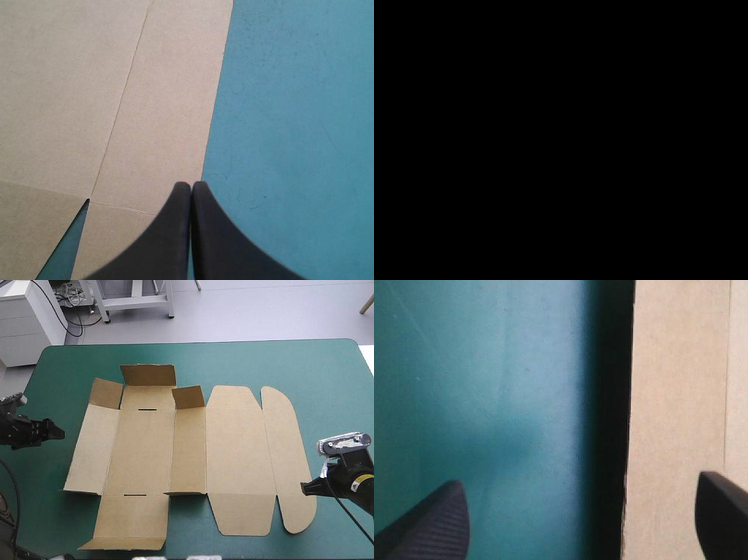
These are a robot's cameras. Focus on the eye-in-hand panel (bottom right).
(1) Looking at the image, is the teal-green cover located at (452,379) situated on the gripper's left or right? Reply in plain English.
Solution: The teal-green cover located at (452,379)? left.
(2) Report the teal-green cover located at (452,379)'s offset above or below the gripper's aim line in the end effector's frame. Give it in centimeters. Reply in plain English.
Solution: Estimate: 1.5 centimetres up.
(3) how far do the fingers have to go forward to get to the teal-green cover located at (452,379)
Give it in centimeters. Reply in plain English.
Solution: That'd be 9.0 centimetres.
